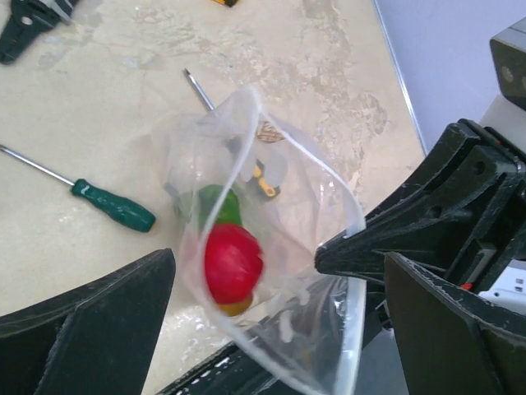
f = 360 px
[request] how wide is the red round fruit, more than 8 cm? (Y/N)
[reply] N
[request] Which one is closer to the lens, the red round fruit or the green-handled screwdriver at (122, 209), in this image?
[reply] Of the red round fruit and the green-handled screwdriver at (122, 209), the lower depth value goes to the red round fruit.
